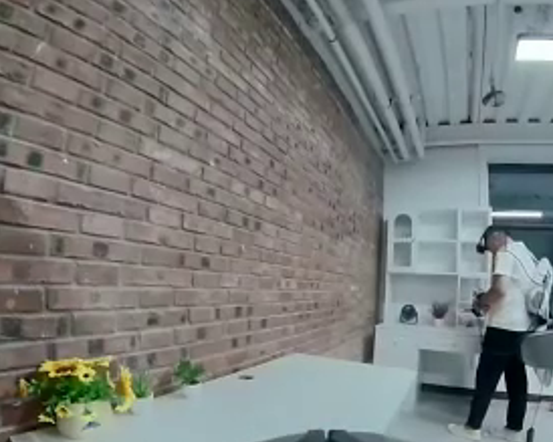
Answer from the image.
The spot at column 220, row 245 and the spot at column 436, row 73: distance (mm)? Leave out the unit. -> 2415
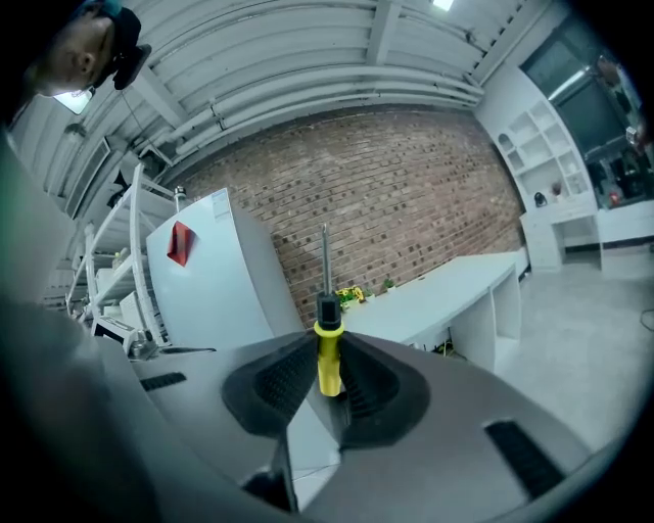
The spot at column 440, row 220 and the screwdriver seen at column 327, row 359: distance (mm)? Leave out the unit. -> 1494
